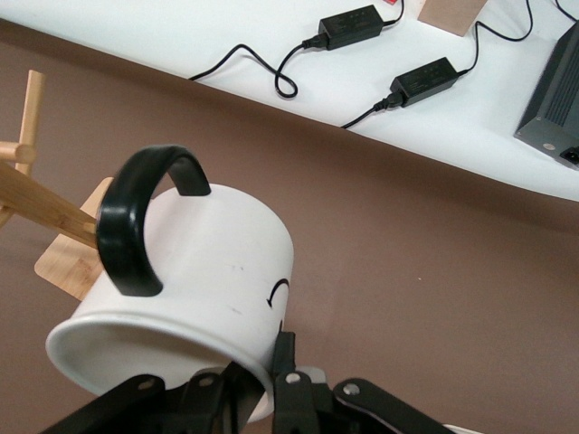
Prompt: How much larger is the depth of the spot at pixel (60, 152) than that of the peg near (41, 206)?
A) 24.4 cm
B) 38.7 cm
C) 15.4 cm
Response: A)

Prompt: How much larger is the depth of the spot at pixel (441, 208) than that of the spot at pixel (122, 241)?
A) 72.3 cm
B) 25.9 cm
C) 43.3 cm
D) 15.5 cm
Response: C)

Prompt: How much larger is the depth of the spot at pixel (398, 142) than that of the spot at pixel (183, 393)?
A) 75.7 cm
B) 47.8 cm
Response: B)

Prompt: distance from camera to the cup near (208, 271)?
A) 13.7 cm
B) 29.9 cm
Response: A)

Prompt: Give the depth of the spot at pixel (562, 53) relative to the camera.
A) 60.9 cm
B) 32.0 cm
Response: A)

